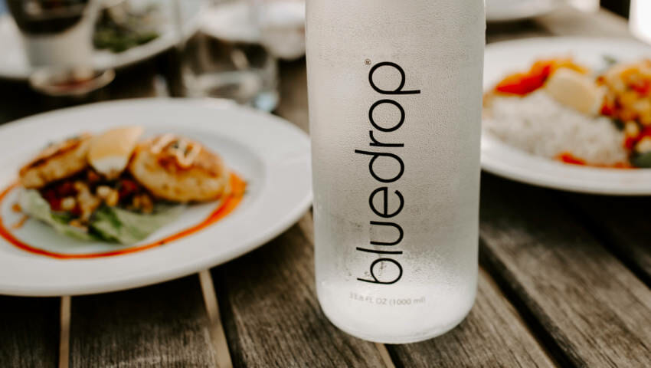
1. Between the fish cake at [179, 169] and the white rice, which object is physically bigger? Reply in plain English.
That would be the white rice.
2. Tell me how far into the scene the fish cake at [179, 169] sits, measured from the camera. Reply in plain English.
79 cm from the camera.
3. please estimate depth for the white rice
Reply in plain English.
The depth is 89 cm.
